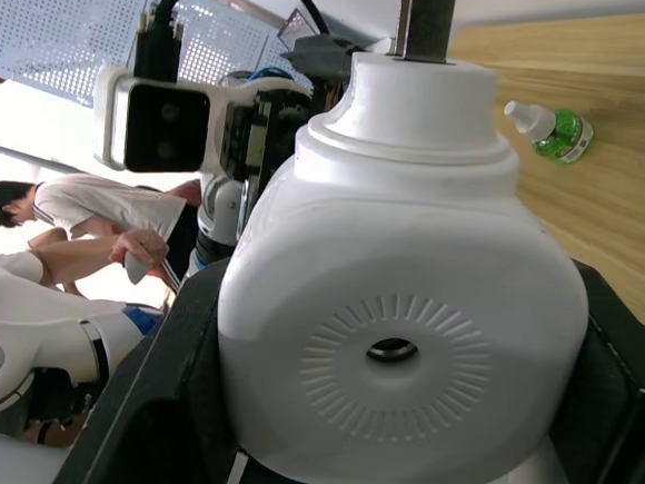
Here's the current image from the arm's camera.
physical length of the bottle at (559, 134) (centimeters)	7.7
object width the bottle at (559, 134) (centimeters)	3.5
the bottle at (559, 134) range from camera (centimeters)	36.8
